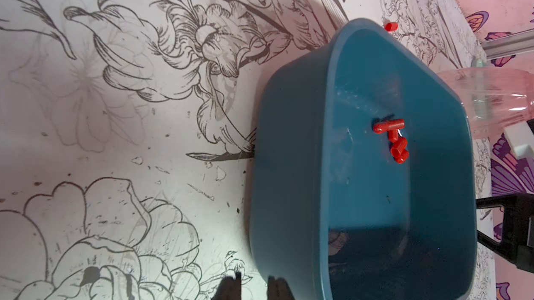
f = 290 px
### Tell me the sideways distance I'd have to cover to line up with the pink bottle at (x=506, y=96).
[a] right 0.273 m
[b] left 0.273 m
a

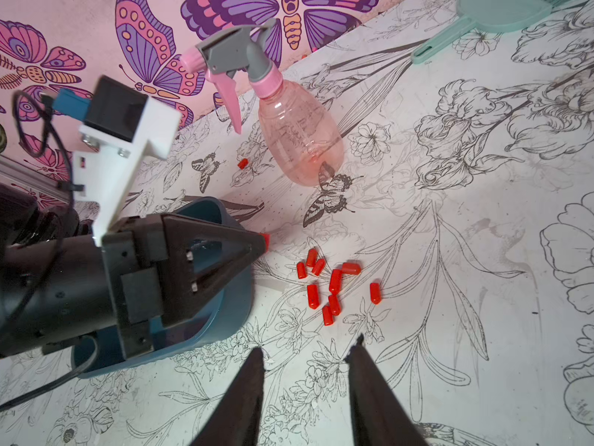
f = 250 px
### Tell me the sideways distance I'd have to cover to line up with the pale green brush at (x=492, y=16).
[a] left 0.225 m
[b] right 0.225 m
b

